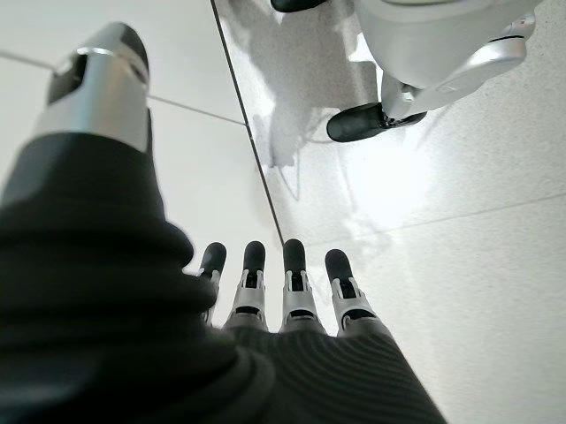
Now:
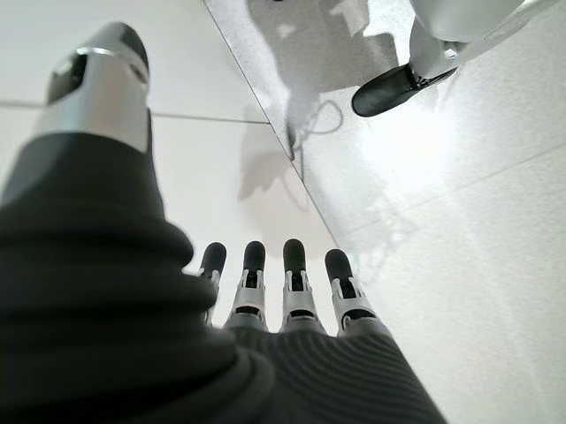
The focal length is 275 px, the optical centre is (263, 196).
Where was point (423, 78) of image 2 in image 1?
[389, 117]
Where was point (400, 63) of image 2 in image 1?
[377, 99]
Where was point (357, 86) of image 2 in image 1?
[335, 111]
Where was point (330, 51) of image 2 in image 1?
[317, 72]
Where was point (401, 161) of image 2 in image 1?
[360, 190]
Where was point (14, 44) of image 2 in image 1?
out of view
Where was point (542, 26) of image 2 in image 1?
[508, 97]
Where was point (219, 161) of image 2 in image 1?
[171, 145]
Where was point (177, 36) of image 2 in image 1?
[162, 17]
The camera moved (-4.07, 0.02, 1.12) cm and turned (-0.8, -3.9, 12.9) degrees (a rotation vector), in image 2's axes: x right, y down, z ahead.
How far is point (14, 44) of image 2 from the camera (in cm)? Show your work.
In image 1: out of view, so can't triangulate
Depth by eye ≈ 14.7 cm
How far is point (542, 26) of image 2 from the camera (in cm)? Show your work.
In image 1: (508, 97)
Lens distortion: too large to triangulate
Depth by eye ≈ 46.3 cm
